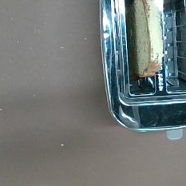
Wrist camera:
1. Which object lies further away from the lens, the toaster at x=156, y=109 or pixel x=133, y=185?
pixel x=133, y=185
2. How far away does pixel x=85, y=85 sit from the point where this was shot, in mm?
613
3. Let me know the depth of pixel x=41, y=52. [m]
0.610
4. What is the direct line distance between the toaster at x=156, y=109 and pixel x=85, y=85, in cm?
21.8
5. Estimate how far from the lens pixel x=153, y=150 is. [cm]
62.1
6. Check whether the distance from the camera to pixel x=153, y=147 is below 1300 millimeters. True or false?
True.
